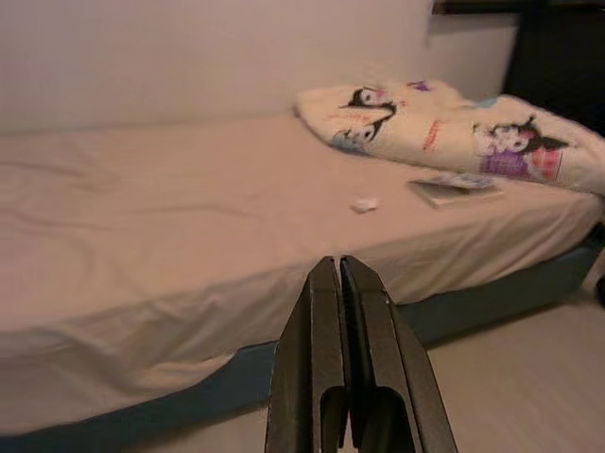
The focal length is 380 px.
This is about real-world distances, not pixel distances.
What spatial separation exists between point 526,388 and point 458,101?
3.173 ft

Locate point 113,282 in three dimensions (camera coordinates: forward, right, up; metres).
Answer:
(0.691, -0.344, -0.111)

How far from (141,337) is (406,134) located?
33.68 inches

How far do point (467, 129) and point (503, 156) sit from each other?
12.4cm

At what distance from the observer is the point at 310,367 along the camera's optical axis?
0.070 metres

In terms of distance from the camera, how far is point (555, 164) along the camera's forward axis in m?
1.000

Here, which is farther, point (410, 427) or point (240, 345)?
point (240, 345)

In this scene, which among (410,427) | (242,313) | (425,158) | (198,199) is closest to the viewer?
(410,427)

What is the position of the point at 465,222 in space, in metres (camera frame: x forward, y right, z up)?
(0.876, 0.367, -0.002)

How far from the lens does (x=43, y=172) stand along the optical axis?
1.032m

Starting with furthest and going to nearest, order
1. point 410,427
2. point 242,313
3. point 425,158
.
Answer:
point 425,158
point 242,313
point 410,427

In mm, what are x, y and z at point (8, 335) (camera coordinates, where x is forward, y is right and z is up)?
(606, -470, -181)

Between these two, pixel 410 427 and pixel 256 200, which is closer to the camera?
pixel 410 427

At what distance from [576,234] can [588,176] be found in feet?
0.507

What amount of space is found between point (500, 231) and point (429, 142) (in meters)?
0.331

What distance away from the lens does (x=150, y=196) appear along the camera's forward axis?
94.6 centimetres

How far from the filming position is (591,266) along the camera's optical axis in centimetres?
118.4

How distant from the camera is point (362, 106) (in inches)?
55.69

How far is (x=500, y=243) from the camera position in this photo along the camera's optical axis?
3.007ft

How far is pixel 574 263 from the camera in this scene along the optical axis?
1129 mm

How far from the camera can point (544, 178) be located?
3.336 feet

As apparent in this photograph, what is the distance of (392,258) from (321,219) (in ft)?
0.590

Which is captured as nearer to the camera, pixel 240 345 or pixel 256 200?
pixel 240 345
